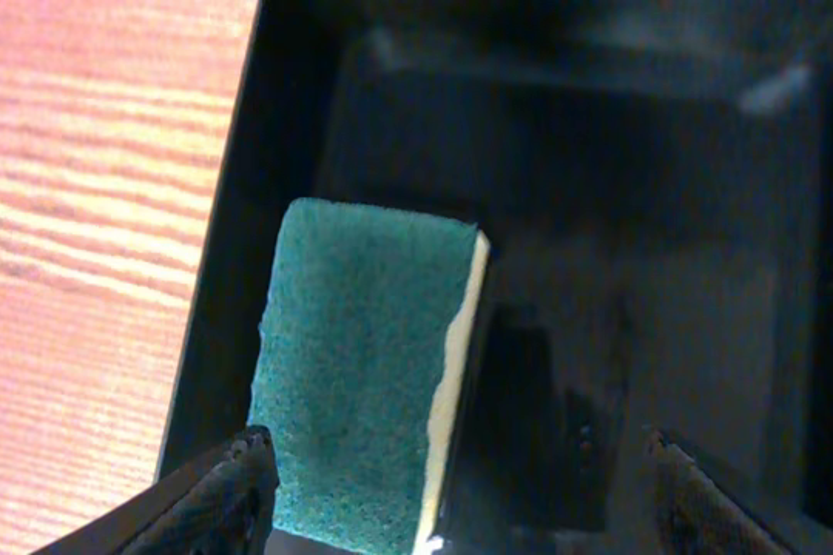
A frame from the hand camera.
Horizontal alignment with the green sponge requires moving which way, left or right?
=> Left.
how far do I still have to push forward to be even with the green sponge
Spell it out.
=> Three centimetres.
